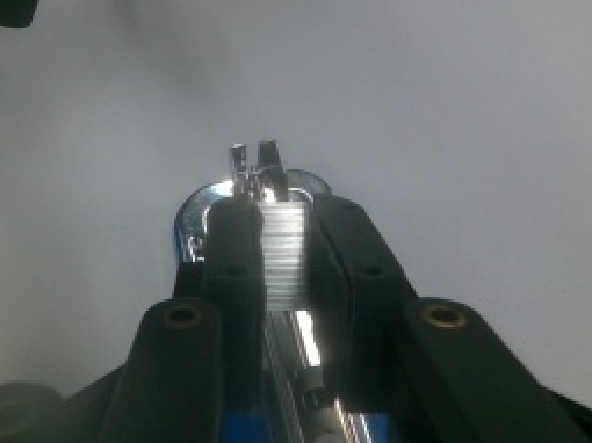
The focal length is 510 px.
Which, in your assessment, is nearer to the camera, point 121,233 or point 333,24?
point 121,233

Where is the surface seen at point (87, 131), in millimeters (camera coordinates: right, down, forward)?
(-85, -37, 196)

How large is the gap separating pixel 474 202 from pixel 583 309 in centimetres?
4.8

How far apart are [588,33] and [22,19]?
235 millimetres

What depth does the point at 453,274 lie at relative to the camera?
0.587 ft

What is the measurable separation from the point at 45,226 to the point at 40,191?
0.051ft

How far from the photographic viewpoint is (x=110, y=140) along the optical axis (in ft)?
0.636

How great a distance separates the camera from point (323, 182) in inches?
7.16

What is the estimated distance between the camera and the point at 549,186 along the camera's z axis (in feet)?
0.650

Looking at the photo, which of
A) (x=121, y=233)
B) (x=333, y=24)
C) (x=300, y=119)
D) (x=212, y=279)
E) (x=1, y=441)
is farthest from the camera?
(x=333, y=24)

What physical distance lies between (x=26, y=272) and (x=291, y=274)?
0.116 metres

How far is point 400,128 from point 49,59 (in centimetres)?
15.5

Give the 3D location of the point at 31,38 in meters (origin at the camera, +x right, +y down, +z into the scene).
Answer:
(-0.122, -0.085, 0.217)

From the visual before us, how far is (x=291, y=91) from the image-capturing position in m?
0.212

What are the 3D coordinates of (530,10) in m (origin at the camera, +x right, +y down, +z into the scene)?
(0.108, -0.098, 0.244)

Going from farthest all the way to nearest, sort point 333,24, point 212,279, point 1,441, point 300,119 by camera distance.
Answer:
point 333,24, point 300,119, point 212,279, point 1,441

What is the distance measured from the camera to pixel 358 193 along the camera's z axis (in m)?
0.191

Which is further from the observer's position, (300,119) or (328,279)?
(300,119)

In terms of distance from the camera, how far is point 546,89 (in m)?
0.221

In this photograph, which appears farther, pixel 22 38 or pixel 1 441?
pixel 22 38

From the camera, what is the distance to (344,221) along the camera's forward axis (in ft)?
0.291

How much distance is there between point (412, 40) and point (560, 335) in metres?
0.135

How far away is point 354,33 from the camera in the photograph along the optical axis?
231 mm
